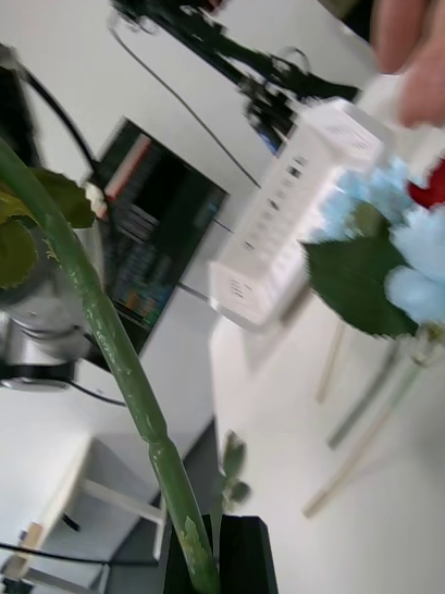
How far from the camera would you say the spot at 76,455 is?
about 2.87m

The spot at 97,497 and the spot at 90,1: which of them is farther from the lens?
the spot at 97,497

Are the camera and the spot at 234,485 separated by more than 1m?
no

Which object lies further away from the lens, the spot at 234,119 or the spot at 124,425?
the spot at 124,425

